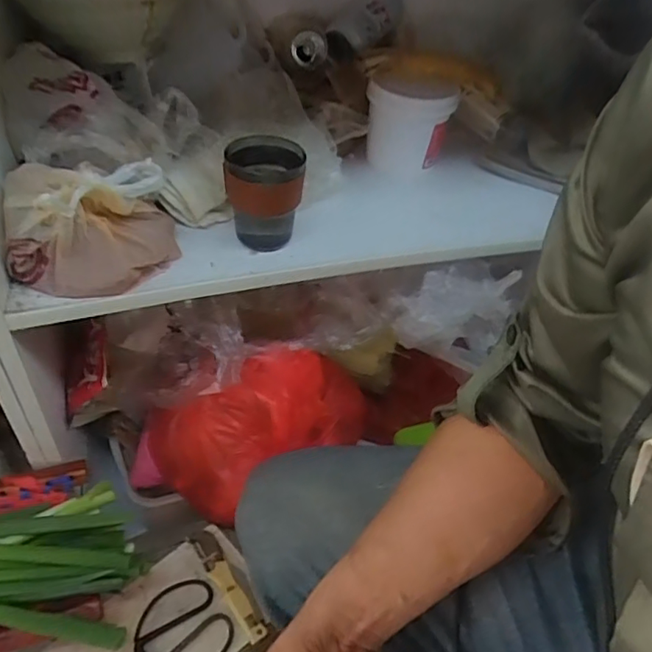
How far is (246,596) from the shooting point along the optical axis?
683 mm

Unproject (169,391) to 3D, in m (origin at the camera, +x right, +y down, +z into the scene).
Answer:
(-0.197, 0.082, 0.709)

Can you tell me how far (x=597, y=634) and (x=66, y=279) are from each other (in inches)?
21.47

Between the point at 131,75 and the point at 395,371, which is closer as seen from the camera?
the point at 131,75

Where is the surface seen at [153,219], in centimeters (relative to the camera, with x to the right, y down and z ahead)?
(-19.1, -11.8, 62.4)

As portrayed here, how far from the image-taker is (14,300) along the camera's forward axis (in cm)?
56.3

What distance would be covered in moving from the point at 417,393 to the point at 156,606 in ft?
1.746

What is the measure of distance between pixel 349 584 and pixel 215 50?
60.5cm

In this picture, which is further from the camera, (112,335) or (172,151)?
(112,335)

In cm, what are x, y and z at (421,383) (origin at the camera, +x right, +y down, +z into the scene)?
(16.8, 10.1, 99.4)

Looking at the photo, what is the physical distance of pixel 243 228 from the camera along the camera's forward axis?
0.678 metres

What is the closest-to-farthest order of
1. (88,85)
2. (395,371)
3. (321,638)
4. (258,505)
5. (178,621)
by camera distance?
(321,638) → (258,505) → (88,85) → (178,621) → (395,371)

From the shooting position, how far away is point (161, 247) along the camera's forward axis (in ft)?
1.992

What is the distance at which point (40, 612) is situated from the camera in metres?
0.575

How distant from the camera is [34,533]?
24.43 inches

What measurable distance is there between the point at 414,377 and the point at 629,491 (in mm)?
742

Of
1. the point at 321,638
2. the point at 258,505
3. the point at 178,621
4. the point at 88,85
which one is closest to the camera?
the point at 321,638

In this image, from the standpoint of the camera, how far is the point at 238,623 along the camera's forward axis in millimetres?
665

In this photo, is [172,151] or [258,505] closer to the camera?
[258,505]

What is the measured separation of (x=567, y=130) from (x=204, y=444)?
0.708 meters

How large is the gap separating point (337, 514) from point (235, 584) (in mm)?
294

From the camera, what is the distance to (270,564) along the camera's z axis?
513 millimetres

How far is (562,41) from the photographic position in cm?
85.9
